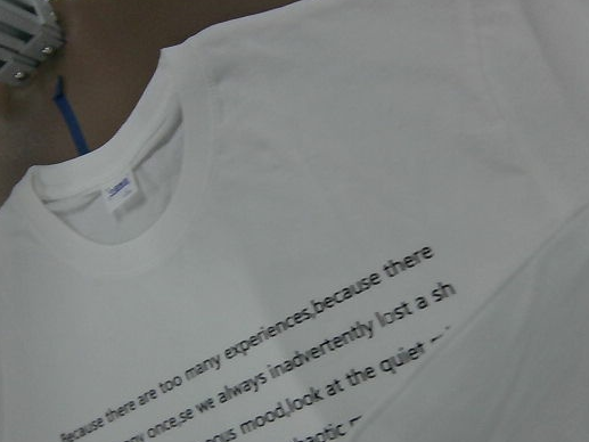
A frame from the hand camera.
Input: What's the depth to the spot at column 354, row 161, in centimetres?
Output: 30.9
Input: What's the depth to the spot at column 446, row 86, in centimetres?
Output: 29.0
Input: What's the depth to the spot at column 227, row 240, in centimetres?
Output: 34.2
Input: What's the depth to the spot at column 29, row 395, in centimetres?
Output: 40.5
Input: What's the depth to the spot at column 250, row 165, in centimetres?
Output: 33.8
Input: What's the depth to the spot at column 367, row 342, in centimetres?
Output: 30.0
